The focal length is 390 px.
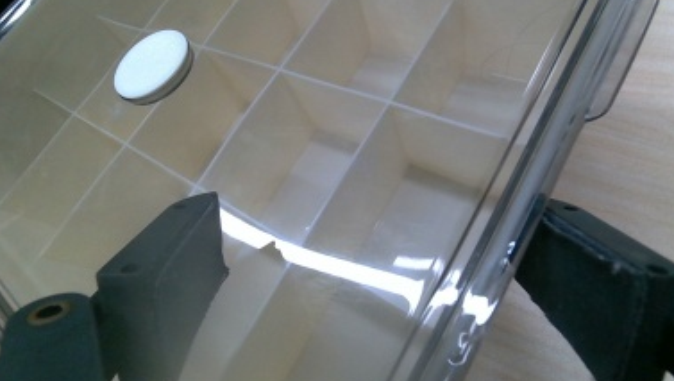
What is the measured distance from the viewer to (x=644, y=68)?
0.17 meters

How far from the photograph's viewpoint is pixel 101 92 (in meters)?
0.22

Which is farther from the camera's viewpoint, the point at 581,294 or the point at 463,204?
the point at 463,204

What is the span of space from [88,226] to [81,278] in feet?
0.08

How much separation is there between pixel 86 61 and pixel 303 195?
0.589 ft

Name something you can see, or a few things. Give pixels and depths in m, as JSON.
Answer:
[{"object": "disc", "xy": [152, 63], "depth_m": 0.151}]

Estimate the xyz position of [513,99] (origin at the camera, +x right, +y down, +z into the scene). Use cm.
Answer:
(8.2, -4.2, 18.1)

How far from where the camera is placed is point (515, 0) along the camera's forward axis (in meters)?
0.15

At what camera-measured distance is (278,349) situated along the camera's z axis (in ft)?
0.49

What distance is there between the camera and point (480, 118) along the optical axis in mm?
183

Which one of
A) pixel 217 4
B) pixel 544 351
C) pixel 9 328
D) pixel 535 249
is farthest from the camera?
pixel 217 4

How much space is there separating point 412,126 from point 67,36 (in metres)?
0.23

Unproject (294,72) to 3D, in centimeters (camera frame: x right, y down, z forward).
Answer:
(-2.0, -5.4, 17.8)

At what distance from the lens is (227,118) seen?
8.76 inches

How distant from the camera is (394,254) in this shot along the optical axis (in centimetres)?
17.0

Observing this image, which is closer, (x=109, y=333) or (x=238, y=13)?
(x=109, y=333)

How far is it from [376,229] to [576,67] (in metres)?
0.10

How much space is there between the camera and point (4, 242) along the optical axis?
0.574 ft
